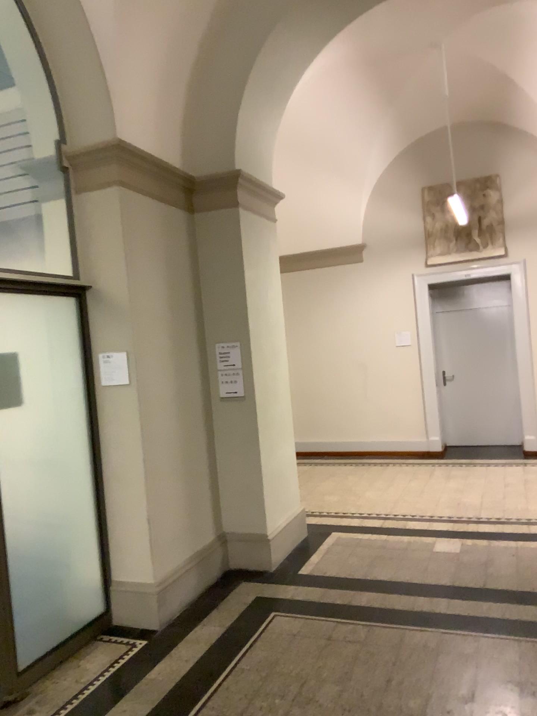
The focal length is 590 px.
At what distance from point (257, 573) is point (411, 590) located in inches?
44.8

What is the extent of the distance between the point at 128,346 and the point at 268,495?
170cm

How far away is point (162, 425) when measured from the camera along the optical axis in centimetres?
391

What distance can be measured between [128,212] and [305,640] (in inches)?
110

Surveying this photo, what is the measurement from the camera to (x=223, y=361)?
447 centimetres

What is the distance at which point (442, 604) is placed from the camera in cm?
360

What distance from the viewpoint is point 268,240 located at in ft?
16.0

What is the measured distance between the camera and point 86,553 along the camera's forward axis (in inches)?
147

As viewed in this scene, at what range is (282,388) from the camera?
4.98 m

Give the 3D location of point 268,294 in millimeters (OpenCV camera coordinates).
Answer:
(10, -473, 4945)

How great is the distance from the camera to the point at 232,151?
4.47 m

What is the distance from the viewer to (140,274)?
388 centimetres

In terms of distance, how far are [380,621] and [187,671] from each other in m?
1.14

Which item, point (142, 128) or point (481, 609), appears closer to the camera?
point (481, 609)

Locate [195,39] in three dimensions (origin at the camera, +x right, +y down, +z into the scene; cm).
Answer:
(-51, -224, 425)

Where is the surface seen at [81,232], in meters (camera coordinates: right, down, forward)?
(-1.18, -0.75, 3.74)

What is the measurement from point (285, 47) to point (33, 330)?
290 centimetres

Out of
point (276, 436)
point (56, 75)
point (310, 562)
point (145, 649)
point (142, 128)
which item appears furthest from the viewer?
point (276, 436)

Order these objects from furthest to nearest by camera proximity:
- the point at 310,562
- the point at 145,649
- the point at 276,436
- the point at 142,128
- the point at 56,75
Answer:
the point at 276,436 > the point at 310,562 > the point at 142,128 > the point at 56,75 > the point at 145,649

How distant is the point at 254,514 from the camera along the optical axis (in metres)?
4.55

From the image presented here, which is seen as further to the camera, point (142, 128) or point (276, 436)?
point (276, 436)

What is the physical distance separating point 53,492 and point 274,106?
3.42 m

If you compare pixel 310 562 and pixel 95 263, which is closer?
pixel 95 263
